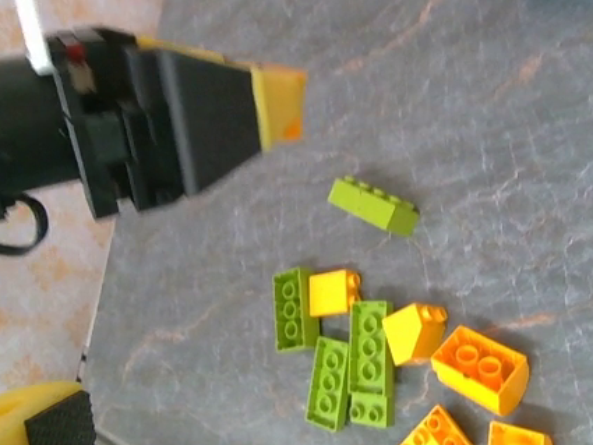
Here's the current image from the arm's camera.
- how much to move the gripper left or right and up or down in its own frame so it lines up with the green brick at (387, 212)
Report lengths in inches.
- 1.1 inches right; 4.1 inches down
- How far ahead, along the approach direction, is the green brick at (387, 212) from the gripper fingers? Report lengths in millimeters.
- around 275 millimeters
